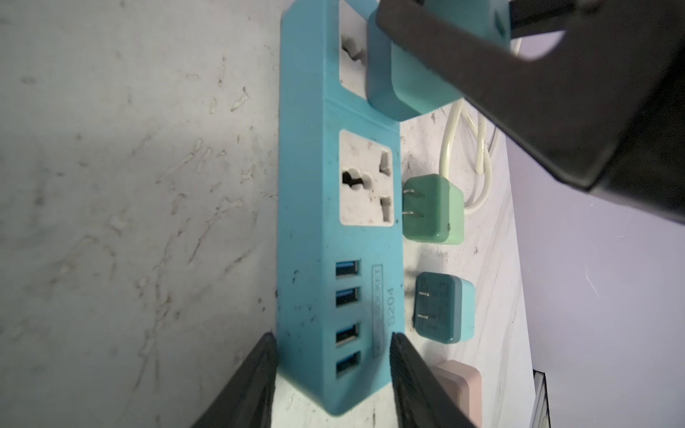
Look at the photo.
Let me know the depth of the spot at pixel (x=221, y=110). Approximately 91 mm
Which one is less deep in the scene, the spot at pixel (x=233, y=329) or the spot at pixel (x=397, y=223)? The spot at pixel (x=233, y=329)
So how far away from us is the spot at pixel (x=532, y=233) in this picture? Approximately 433 mm
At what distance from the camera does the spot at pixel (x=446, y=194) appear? Approximately 159 mm
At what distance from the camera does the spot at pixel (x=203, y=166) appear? Approximately 86 mm
